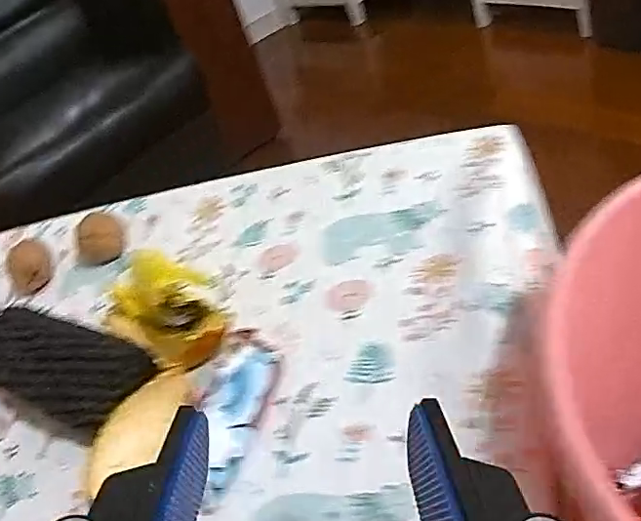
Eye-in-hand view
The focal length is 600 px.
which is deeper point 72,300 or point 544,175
point 544,175

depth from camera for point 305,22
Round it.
90 in

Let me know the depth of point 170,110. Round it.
50 in

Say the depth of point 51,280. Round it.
16 in

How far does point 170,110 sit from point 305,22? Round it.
48 in

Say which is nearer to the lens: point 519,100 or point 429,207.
point 429,207

